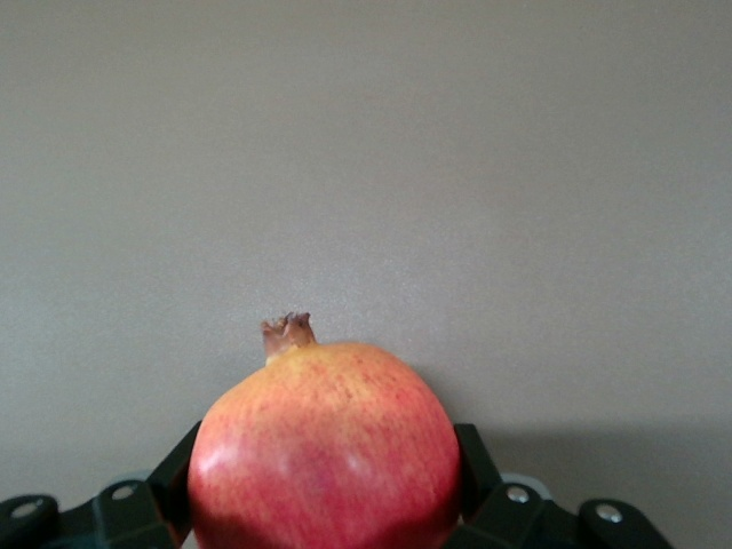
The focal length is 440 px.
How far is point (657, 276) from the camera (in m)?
0.17
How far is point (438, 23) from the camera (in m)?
0.21
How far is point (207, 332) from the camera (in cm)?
19.6
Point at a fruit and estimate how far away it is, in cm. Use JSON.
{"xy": [328, 451], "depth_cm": 10.8}
